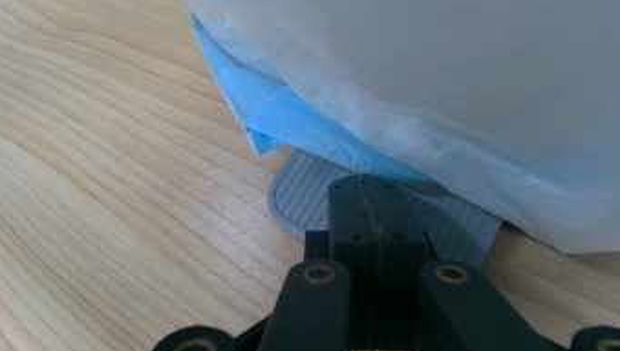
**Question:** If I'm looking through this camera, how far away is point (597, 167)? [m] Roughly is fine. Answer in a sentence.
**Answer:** Along the camera's viewing axis, point (597, 167) is 0.07 meters out.

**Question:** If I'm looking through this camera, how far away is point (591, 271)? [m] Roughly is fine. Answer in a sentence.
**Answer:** Along the camera's viewing axis, point (591, 271) is 0.11 meters out.

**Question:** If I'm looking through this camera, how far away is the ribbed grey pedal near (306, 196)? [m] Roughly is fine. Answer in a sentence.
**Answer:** Along the camera's viewing axis, the ribbed grey pedal near (306, 196) is 0.13 meters out.

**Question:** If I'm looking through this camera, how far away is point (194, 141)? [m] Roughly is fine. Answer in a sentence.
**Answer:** Along the camera's viewing axis, point (194, 141) is 0.17 meters out.

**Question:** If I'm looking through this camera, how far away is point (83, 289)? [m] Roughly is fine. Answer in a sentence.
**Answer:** Along the camera's viewing axis, point (83, 289) is 0.13 meters out.

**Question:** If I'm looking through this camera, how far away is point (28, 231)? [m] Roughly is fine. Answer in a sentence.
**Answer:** Along the camera's viewing axis, point (28, 231) is 0.15 meters out.

